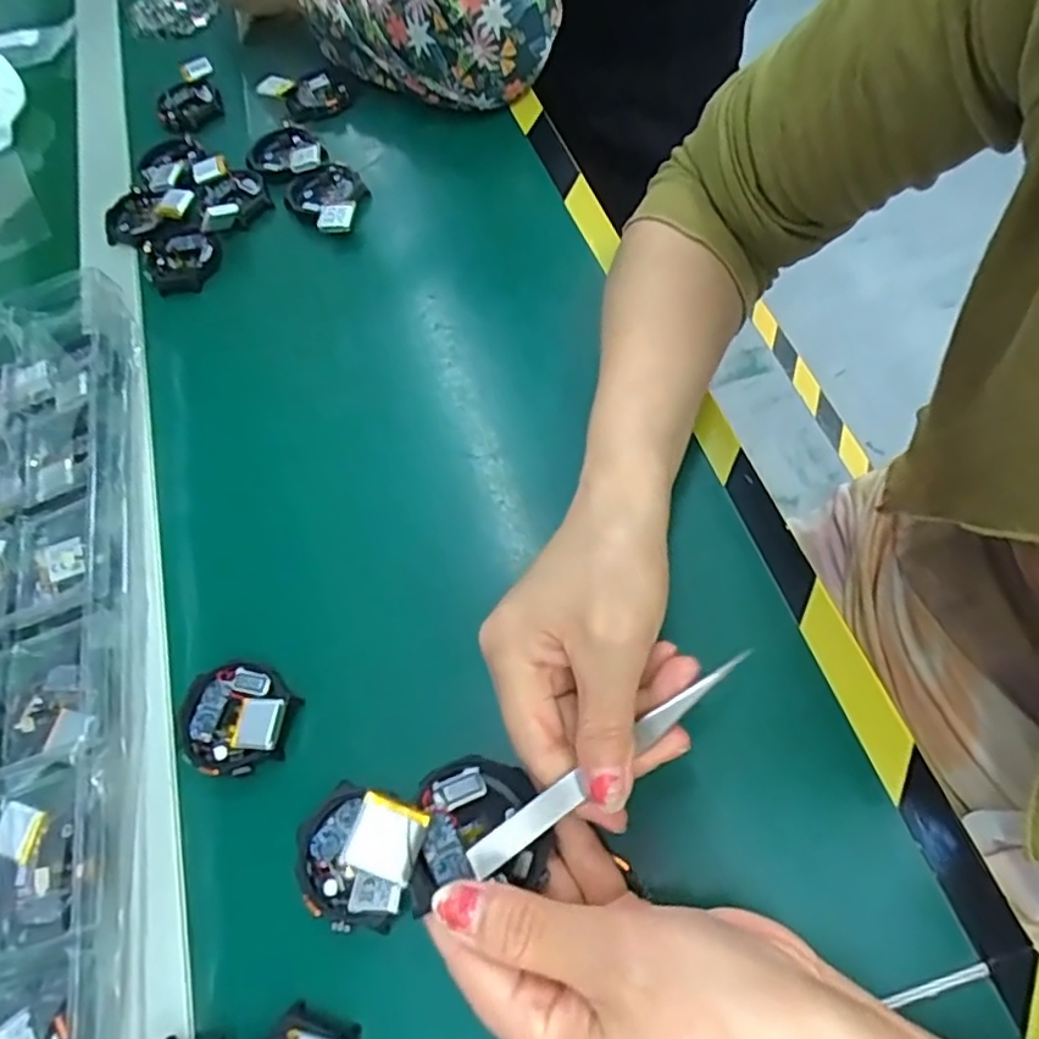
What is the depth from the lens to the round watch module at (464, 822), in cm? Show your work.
Edge pixels: (430, 772), (429, 910)
Actual size parallel to the image plane: about 4.6 cm
Apparent size = sqrt((430 - 429)^2 + (910 - 772)^2) = 138 px
Focal length: about 690 px
Depth = focal length * actual size / apparent size = 690 * 4.6 / 138 = 23.0 cm
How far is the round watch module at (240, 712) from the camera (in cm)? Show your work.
Edge pixels: (182, 704), (302, 704)
Actual size parallel to the image plane: about 5.4 cm
Apparent size = 302 - 182 = 120 px
Depth = focal length * actual size / apparent size = 690 * 5.4 / 120 = 31.1 cm
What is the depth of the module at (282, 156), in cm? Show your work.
Edge pixels: (248, 166), (319, 140)
Actual size parallel to the image plane: about 5.2 cm
Apparent size = sqrt((319 - 248)^2 + (166 - 140)^2) = 76 px
Depth = focal length * actual size / apparent size = 690 * 5.2 / 76 = 47.2 cm
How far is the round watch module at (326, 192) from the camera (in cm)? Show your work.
Edge pixels: (292, 180), (356, 213)
Actual size parallel to the image plane: about 4.8 cm
Apparent size = sqrt((356 - 292)^2 + (213 - 180)^2) = 72 px
Depth = focal length * actual size / apparent size = 690 * 4.8 / 72 = 46.0 cm
